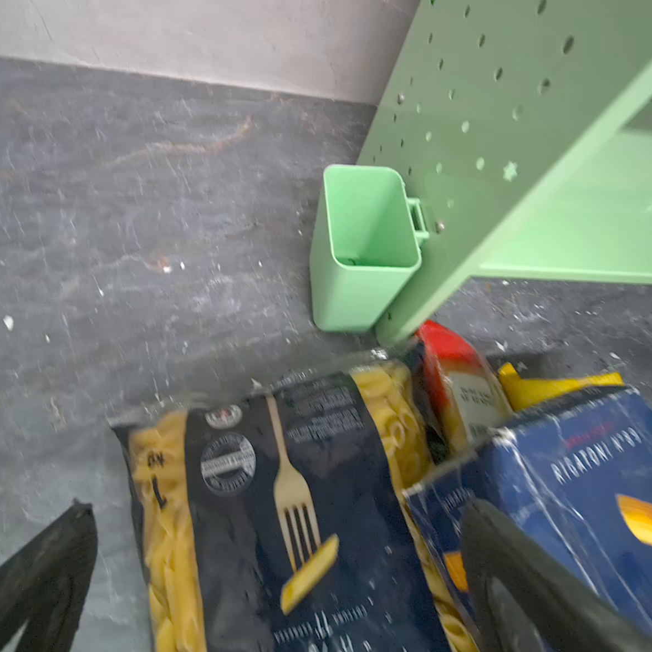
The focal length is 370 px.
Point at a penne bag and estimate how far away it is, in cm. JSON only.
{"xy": [290, 571], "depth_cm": 17.9}
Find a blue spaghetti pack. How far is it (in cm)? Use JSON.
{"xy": [586, 469], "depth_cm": 16.8}
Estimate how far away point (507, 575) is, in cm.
7.7
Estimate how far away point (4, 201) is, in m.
0.35
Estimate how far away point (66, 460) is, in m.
0.26
